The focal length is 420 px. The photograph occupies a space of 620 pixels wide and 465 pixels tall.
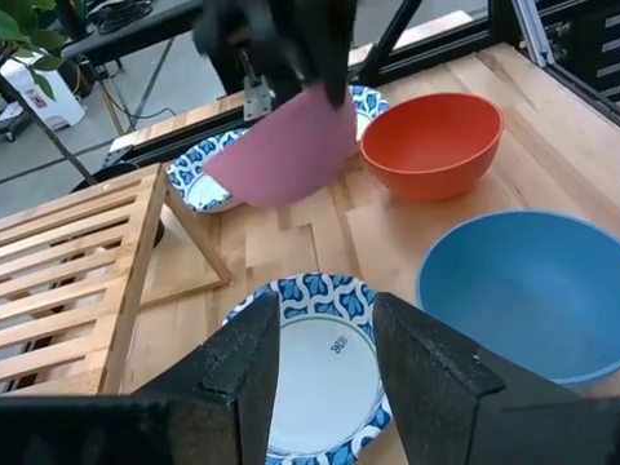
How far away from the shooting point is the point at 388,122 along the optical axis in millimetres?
510

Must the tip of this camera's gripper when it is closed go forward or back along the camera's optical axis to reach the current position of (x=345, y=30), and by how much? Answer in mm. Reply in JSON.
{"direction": "forward", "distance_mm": 187}

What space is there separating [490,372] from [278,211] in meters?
0.50

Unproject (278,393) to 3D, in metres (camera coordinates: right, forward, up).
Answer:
(-0.029, 0.372, -0.144)

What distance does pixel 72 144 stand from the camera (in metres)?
3.27

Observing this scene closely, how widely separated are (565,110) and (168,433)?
2.018ft

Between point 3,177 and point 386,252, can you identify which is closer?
point 386,252

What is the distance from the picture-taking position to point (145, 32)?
40.26 inches

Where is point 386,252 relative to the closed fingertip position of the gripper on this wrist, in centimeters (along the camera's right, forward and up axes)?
(7.8, 34.7, -0.2)

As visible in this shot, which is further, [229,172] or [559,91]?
[559,91]

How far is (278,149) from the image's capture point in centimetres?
30.8

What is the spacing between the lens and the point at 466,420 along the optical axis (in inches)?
2.41

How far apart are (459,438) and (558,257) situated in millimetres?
334

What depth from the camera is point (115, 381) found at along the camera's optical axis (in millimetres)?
242

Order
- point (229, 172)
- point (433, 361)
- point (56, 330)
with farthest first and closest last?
point (229, 172)
point (56, 330)
point (433, 361)

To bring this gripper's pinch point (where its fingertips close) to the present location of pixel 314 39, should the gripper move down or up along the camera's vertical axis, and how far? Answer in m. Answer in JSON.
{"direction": "up", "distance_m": 0.154}

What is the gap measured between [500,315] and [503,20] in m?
0.52

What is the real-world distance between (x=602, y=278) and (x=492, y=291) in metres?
0.08

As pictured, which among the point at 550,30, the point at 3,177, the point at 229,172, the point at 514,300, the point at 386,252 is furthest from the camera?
the point at 3,177

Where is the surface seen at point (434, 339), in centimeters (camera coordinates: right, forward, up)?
(2.3, 7.8, -2.0)

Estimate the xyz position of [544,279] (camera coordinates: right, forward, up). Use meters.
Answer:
(0.195, 0.357, -0.040)

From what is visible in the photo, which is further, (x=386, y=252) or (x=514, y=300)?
(x=386, y=252)

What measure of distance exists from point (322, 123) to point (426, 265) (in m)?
0.14

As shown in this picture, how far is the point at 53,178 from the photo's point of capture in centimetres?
288.9

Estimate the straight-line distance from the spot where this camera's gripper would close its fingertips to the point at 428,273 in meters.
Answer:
0.25

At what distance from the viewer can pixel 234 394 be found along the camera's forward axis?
0.06 m

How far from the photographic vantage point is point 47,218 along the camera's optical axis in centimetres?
38.6
